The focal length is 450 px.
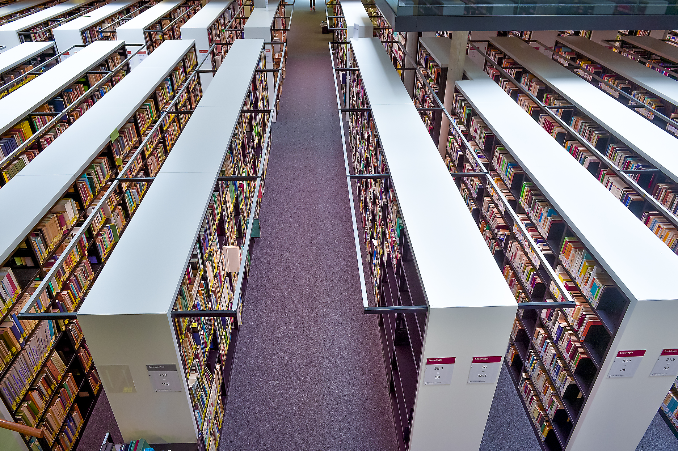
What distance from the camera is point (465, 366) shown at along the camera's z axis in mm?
2664

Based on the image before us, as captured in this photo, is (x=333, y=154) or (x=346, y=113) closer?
(x=333, y=154)

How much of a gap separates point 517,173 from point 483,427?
2456 millimetres

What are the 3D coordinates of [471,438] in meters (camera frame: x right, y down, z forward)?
(0.88, 1.42, 3.00)

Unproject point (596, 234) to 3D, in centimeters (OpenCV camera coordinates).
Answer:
(166, 6, 292)

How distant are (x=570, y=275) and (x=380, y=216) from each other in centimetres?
185

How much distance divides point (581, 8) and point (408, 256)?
13.0 feet

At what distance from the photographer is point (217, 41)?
8.70 meters

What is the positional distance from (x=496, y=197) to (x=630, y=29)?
2979mm

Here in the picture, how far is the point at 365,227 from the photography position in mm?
6118

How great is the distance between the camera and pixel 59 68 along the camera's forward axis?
597cm

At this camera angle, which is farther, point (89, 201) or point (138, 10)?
point (138, 10)

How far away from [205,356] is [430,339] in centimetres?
187

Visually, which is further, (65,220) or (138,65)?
(138,65)

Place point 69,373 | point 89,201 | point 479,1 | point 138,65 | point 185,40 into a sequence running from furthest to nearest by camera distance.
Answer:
1. point 185,40
2. point 138,65
3. point 479,1
4. point 89,201
5. point 69,373

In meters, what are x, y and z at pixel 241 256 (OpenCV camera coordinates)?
(-0.90, 0.28, 4.09)

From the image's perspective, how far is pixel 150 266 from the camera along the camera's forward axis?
8.93ft

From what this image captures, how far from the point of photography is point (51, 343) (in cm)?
341

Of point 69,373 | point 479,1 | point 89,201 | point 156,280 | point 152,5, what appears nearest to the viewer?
point 156,280

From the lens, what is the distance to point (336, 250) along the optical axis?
19.2 ft

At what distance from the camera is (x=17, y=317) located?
2428mm

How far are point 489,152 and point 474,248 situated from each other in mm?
2420

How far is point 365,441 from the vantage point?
371 centimetres
